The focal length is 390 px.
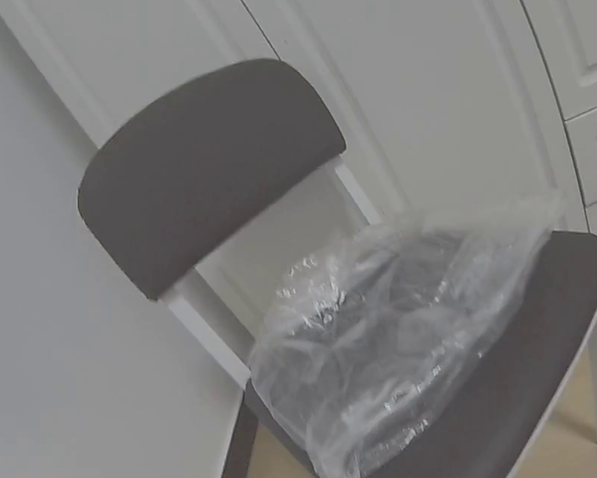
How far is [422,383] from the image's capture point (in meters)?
0.28

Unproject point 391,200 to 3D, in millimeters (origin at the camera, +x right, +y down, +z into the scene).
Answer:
(176, -75, 732)

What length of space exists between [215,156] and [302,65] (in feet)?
0.80

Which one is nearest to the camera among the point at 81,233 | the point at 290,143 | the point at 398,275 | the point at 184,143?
the point at 398,275

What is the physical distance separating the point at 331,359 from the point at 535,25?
628 millimetres

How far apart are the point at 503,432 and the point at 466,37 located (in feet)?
1.96

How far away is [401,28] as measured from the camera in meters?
0.59

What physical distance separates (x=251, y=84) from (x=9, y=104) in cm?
70.5

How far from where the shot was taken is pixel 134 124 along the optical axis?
1.593 ft

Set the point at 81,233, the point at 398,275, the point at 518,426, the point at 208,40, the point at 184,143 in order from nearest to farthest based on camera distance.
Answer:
the point at 518,426 < the point at 398,275 < the point at 184,143 < the point at 208,40 < the point at 81,233

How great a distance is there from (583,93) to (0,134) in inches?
46.79

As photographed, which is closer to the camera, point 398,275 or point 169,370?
point 398,275

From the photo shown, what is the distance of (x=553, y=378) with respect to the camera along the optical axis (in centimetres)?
27.7

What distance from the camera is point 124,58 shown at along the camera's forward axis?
2.168 feet

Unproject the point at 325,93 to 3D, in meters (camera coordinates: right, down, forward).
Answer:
(0.044, -0.250, 0.657)

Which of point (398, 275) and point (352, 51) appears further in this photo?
point (352, 51)

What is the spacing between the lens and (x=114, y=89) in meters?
0.69

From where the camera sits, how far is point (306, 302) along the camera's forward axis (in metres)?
0.50

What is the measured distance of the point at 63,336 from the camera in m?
0.71

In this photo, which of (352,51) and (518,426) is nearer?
(518,426)

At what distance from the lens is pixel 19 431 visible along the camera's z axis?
526 millimetres

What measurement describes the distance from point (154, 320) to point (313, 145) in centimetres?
64.5

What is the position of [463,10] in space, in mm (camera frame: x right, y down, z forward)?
(258, -377, 564)
